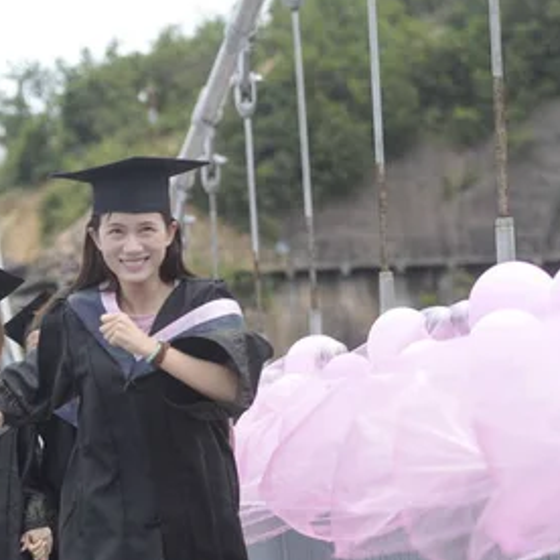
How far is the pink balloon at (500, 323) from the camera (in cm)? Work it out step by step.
Edges: (471, 329), (538, 319)
Actual size ~ 16.0 cm
Size in pixels = sqrt((538 - 471)**2 + (329 - 319)**2) = 68 px
Focal length ~ 1850 px
Depth = focal length * actual size / size in pixels = 1850 * 16.0 / 68 = 435.3 cm
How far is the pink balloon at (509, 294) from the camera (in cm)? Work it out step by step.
Edges: (469, 295), (551, 283)
Actual size ~ 24.4 cm
Size in pixels = sqrt((551 - 469)**2 + (295 - 283)**2) = 83 px
Depth = focal length * actual size / size in pixels = 1850 * 24.4 / 83 = 543.9 cm
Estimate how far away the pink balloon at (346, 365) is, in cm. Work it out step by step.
Edges: (323, 370), (369, 363)
Actual size ~ 15.6 cm
Size in pixels = sqrt((369 - 323)**2 + (370 - 363)**2) = 47 px
Depth = focal length * actual size / size in pixels = 1850 * 15.6 / 47 = 614.0 cm
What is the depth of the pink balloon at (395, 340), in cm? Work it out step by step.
Edges: (366, 353), (422, 313)
Actual size ~ 21.4 cm
Size in pixels = sqrt((422 - 366)**2 + (353 - 313)**2) = 69 px
Depth = focal length * actual size / size in pixels = 1850 * 21.4 / 69 = 573.8 cm
